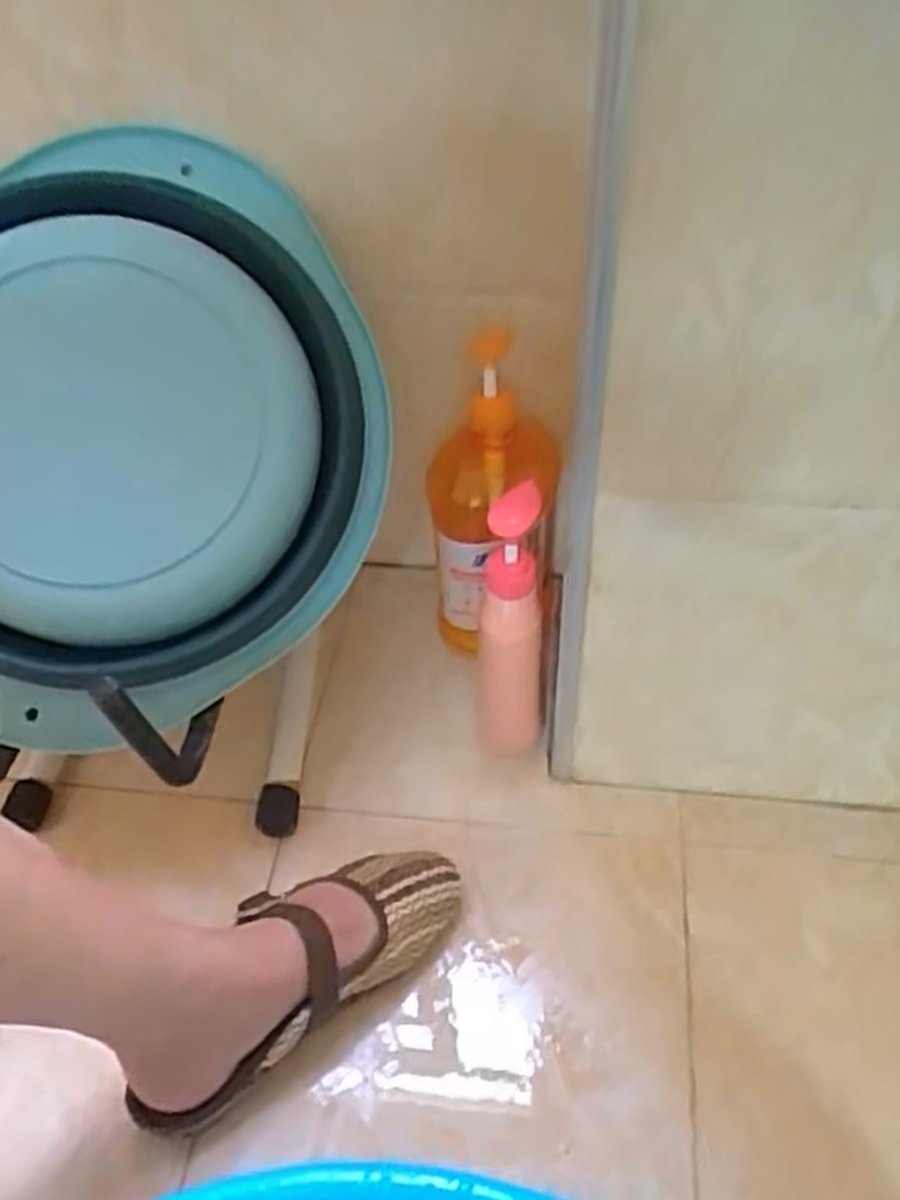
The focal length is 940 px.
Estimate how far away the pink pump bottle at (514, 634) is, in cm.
69.7
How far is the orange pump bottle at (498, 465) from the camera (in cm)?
76.4
